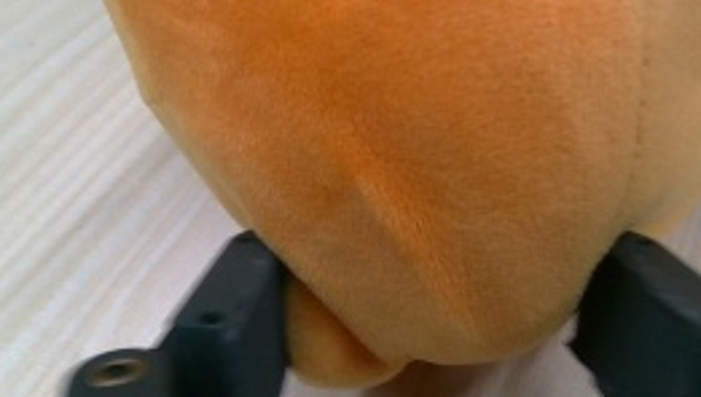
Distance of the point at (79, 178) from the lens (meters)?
About 0.178 meters from the camera.
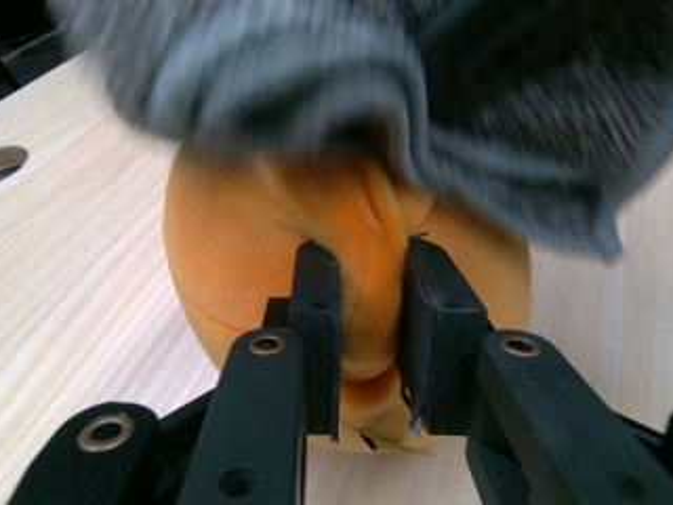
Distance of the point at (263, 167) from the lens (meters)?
About 0.088 meters from the camera.
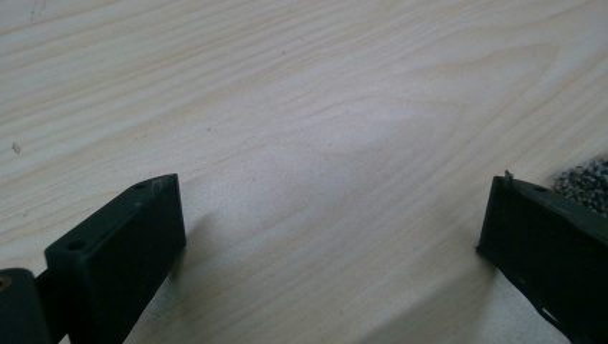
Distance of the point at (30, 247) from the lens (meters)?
About 0.098 meters from the camera.
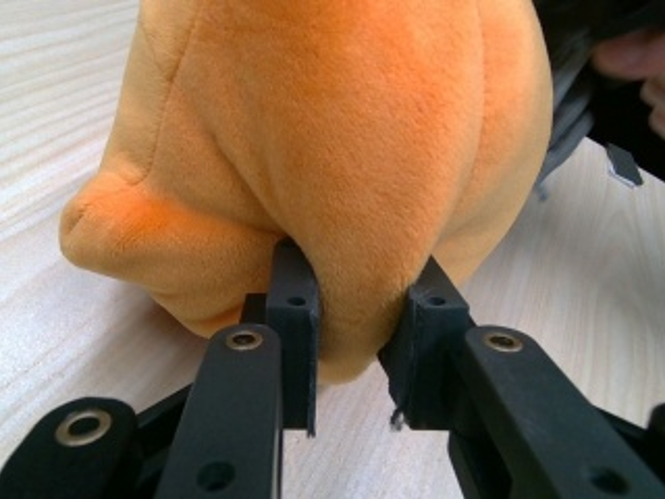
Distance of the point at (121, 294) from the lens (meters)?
About 0.140 meters from the camera.
